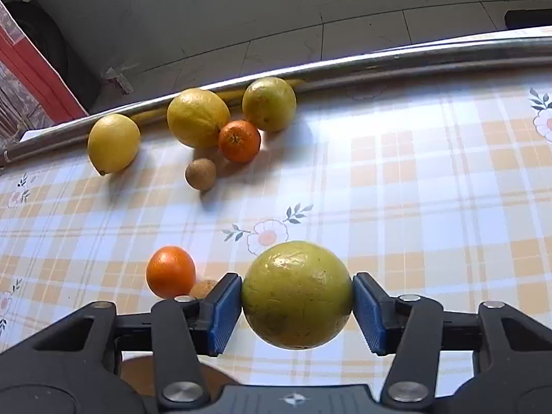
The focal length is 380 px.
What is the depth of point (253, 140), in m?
0.31
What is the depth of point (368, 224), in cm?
25.2
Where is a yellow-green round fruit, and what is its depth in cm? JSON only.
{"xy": [296, 294], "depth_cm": 12.6}
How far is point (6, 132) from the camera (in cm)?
75.8
